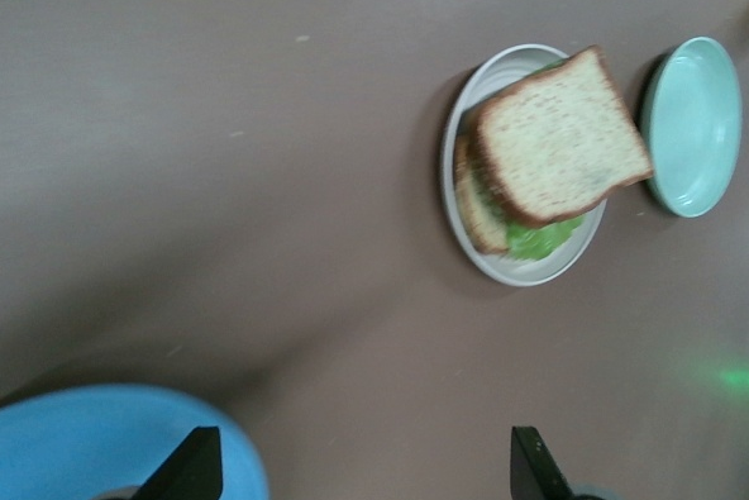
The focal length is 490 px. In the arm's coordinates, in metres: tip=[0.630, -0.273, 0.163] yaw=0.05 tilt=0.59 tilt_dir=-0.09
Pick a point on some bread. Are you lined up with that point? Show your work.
Bread: pixel (559, 143)
Where the gripper would land: (228, 314)
Error right in the image ≈ 0.240 m
Error up in the image ≈ 0.104 m
Image right, in the arm's axes = (cos(yaw), sin(yaw)) = (cos(0.05), sin(0.05)) = (0.999, 0.050)
Image up, in the arm's axes = (-sin(yaw), cos(yaw)) = (-0.050, 0.999)
Move = error right * image right + error up * image up = 0.240 * (0.999, 0.050) + 0.104 * (-0.050, 0.999) = (0.235, 0.116) m
Target = tip + move = (0.630, -0.273) + (0.235, 0.116) = (0.865, -0.157) m
Length of the move = sqrt(0.235^2 + 0.116^2) = 0.262 m
Lined up (within 0.02 m)? 0.262 >= 0.02, so no
